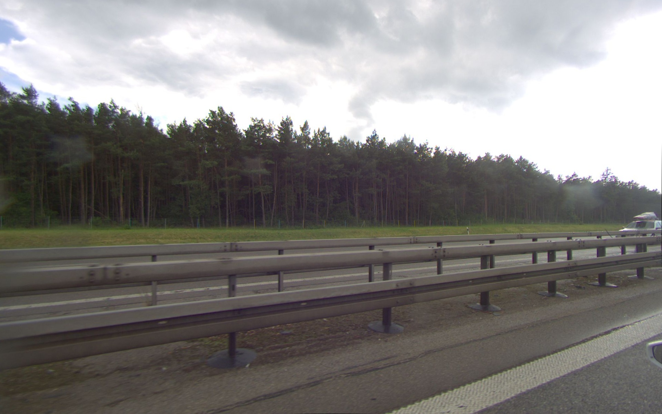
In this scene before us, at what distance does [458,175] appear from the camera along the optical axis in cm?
6452

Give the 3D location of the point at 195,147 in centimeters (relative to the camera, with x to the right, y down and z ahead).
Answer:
(-1727, -741, 4249)

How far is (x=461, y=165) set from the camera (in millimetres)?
64791

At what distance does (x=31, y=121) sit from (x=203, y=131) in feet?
55.9

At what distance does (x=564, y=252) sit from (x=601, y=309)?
628cm

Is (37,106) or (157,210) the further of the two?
(157,210)

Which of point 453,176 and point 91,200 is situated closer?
point 91,200

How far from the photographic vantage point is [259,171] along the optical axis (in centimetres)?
4780

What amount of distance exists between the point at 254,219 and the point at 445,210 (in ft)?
119

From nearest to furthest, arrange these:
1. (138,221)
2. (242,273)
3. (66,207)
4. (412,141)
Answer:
(242,273)
(138,221)
(66,207)
(412,141)

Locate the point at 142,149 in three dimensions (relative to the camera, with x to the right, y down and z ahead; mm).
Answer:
(-22422, -6828, 39931)

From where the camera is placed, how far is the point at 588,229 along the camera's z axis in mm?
11784

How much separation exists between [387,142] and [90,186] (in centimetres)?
4354

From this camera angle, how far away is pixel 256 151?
4550cm

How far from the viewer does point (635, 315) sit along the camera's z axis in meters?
5.24

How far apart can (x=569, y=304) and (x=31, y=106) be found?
48.2 m

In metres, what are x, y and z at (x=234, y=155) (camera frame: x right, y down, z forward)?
(-13.80, -7.21, 47.44)

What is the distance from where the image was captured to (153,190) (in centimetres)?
4266

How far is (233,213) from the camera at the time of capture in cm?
4985

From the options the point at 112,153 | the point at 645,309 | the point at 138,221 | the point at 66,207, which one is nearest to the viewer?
the point at 645,309

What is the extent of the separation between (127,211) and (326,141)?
1216 inches

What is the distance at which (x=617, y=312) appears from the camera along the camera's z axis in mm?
5288

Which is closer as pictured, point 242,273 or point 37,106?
point 242,273
